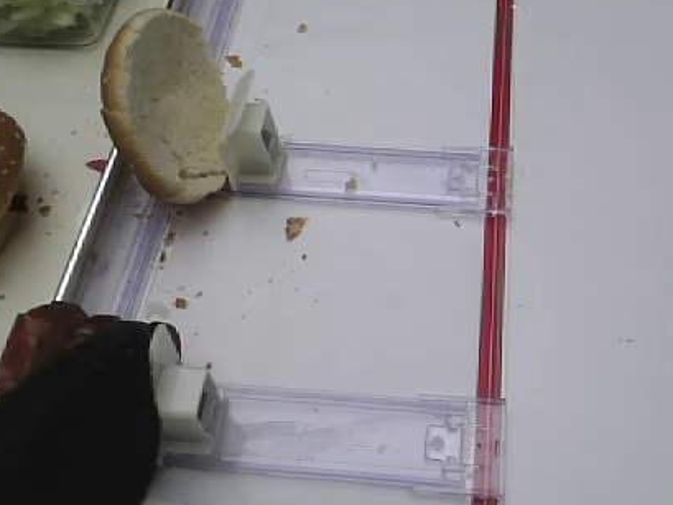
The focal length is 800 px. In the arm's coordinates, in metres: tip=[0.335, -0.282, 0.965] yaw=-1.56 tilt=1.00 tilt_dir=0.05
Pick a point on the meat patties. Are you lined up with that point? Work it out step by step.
Meat patties: pixel (41, 341)
Going straight down, the gripper lands: below the image
Gap right in the image ≈ -0.142 m
Gap up in the image ≈ 0.074 m
Image right, in the arm's axes = (cos(yaw), sin(yaw)) = (cos(-1.56), sin(-1.56)) = (0.011, -1.000)
Image up, in the arm's axes = (-sin(yaw), cos(yaw)) = (1.000, 0.011)
Move = gap right × image right + gap up × image up = -0.142 × (0.011, -1.000) + 0.074 × (1.000, 0.011) = (0.072, 0.143) m
Target = tip + move = (0.335, -0.282) + (0.072, 0.143) = (0.407, -0.139) m
Length of the move = √(0.072² + 0.143²) = 0.160 m
Lined up (within 0.02 m)? 0.160 ≥ 0.02, so no
